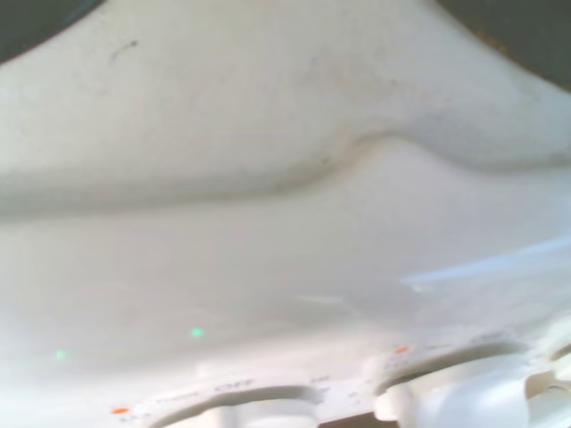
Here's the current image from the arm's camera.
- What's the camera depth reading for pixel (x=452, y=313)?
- In this image, the depth of pixel (x=452, y=313) is roughly 125 mm.
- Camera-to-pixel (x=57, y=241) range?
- The camera depth at pixel (x=57, y=241) is 92 mm.
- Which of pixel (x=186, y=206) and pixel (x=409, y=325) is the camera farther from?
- Between pixel (x=409, y=325) and pixel (x=186, y=206), the one that lies farther from the camera is pixel (x=409, y=325).
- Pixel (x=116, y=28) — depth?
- Pixel (x=116, y=28) appears at a camera distance of 109 mm.
